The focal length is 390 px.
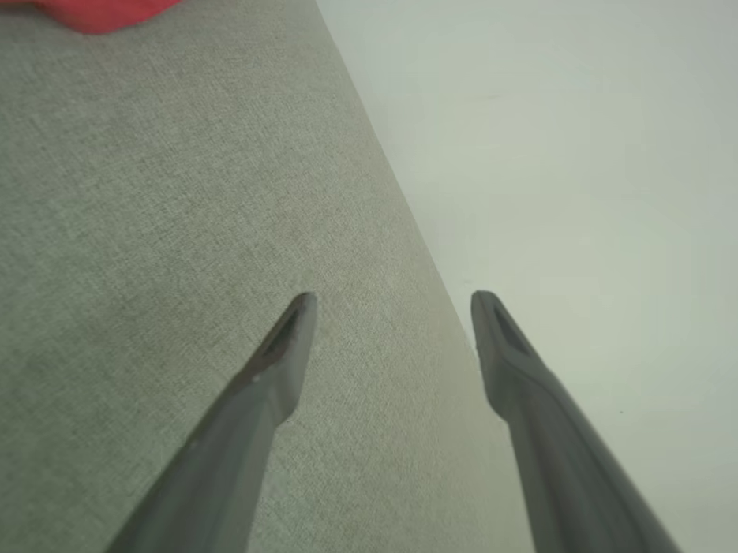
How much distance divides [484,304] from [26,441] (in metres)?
0.135

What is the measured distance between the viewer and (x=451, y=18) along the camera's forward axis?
487 mm

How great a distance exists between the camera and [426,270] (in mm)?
410

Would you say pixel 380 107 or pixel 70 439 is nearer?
pixel 70 439

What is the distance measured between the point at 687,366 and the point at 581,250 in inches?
12.69

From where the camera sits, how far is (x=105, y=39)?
0.156m

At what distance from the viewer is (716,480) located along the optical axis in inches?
30.04

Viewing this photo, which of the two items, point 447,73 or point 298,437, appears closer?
point 298,437

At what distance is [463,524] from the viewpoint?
1.013ft

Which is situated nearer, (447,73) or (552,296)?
(447,73)

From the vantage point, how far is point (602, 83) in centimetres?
48.5

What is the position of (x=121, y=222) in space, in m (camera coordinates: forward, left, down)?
(0.144, 0.090, -0.020)

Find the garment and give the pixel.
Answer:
(96, 5)

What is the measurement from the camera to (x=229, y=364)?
16.5cm

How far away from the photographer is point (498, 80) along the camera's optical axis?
1.670 feet

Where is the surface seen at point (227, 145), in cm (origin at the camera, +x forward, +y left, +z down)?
(19.7, 7.0, -6.5)

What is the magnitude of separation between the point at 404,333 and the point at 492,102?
38.4cm

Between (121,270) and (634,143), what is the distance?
24.10 inches
